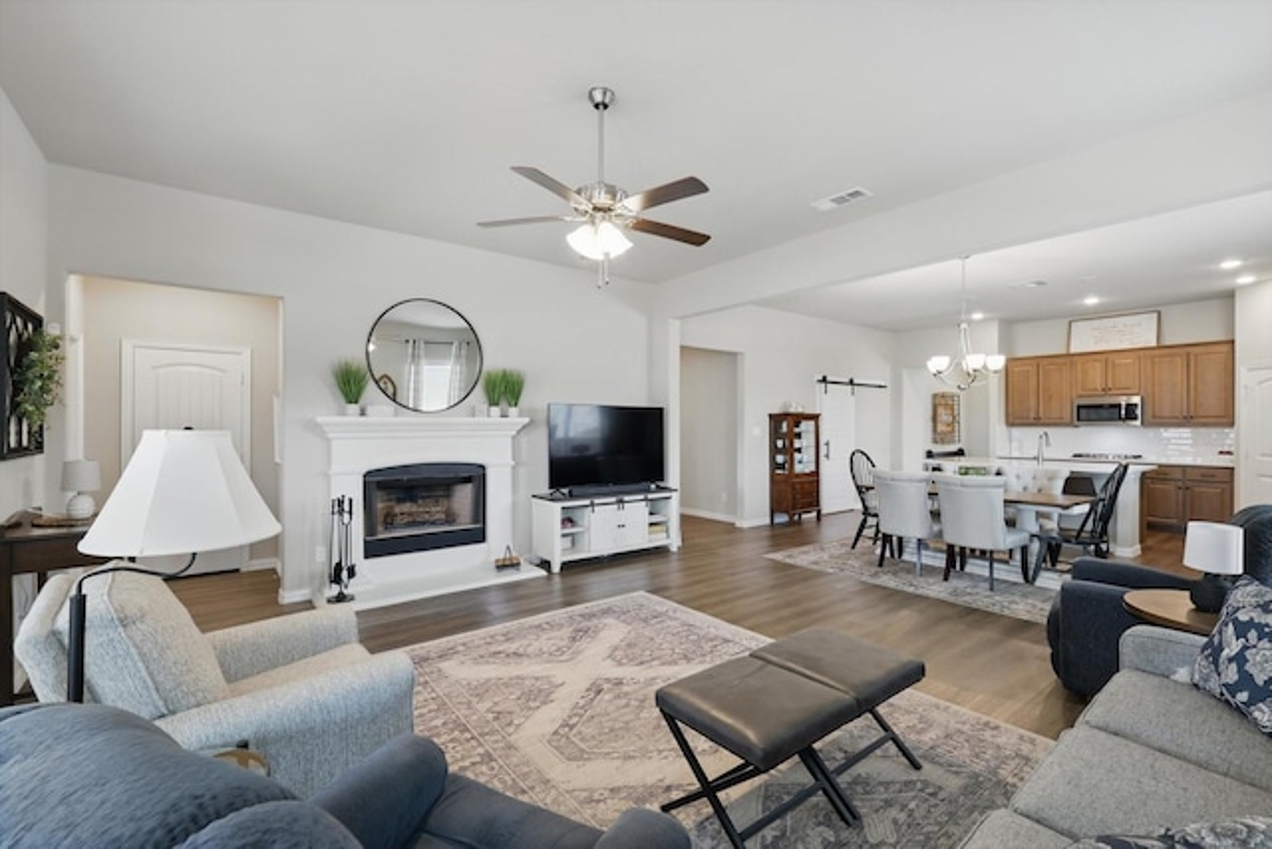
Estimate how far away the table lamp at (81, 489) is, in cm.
322.7
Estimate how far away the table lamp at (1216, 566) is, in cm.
225.2
